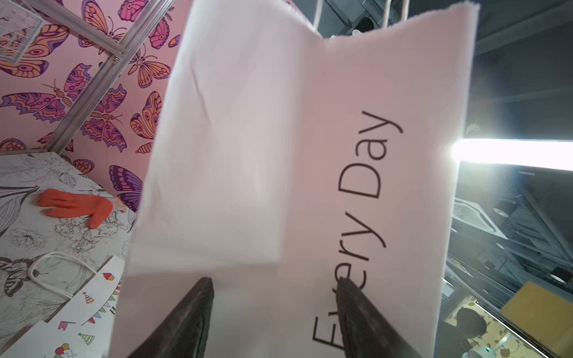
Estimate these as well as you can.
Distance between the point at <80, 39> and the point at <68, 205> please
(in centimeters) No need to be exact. They're about 43 cm apart.
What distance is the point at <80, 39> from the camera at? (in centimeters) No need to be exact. Somewhere near 55 cm.
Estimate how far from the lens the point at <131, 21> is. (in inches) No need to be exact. It's roughly 25 in from the lens.
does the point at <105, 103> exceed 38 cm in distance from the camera Yes.
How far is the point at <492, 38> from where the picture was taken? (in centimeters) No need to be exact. It's about 157 cm away.
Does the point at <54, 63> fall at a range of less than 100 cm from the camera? Yes.
